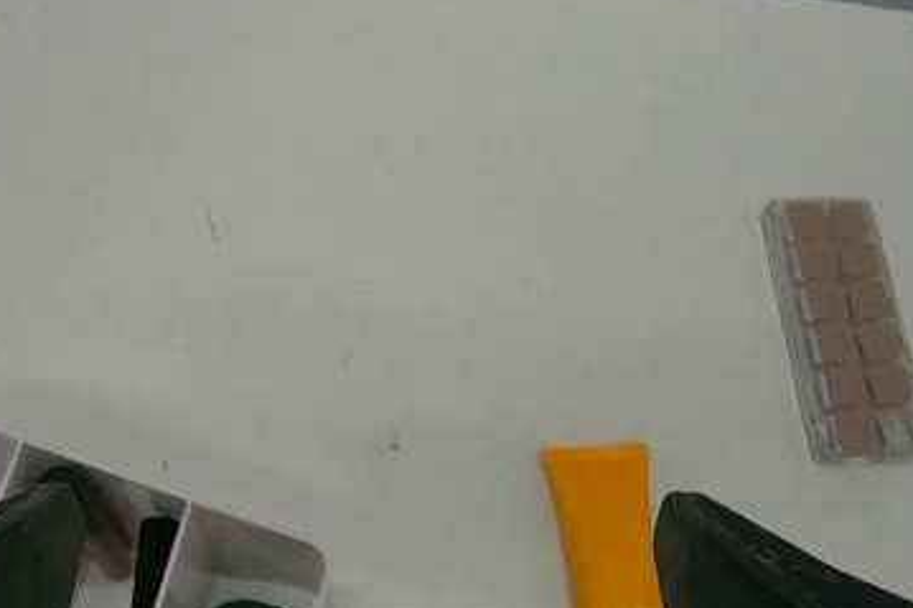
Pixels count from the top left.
Assuming grippers parked at each side edge of the image and the closer one picks things up, will the left gripper pick up the brown palette?
no

Suppose the brown palette gets nudged to the left in the picture; would it end up more centred?
yes

